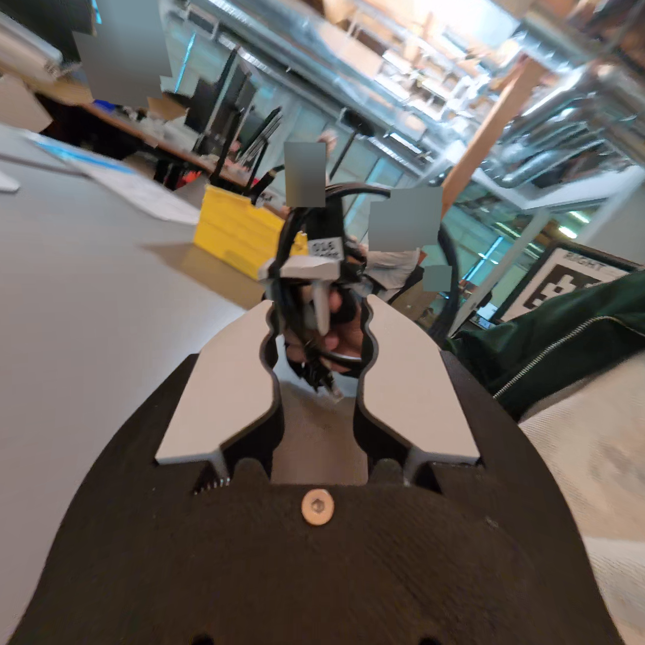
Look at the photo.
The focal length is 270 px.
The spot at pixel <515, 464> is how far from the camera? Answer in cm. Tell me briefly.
The camera is separated from the spot at pixel <515, 464> by 6.1cm.
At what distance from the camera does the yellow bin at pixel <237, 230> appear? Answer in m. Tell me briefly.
The yellow bin at pixel <237, 230> appears at a camera distance of 0.472m.
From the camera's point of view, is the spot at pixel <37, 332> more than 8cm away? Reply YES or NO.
YES
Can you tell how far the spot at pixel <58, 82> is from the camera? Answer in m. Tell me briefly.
The camera is separated from the spot at pixel <58, 82> by 0.286m.
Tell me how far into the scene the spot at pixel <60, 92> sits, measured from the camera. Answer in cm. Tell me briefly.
The distance from the camera to the spot at pixel <60, 92> is 29.2cm.
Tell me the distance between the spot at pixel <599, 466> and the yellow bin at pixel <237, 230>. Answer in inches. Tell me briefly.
Between the spot at pixel <599, 466> and the yellow bin at pixel <237, 230>, the distance is 20.9in.
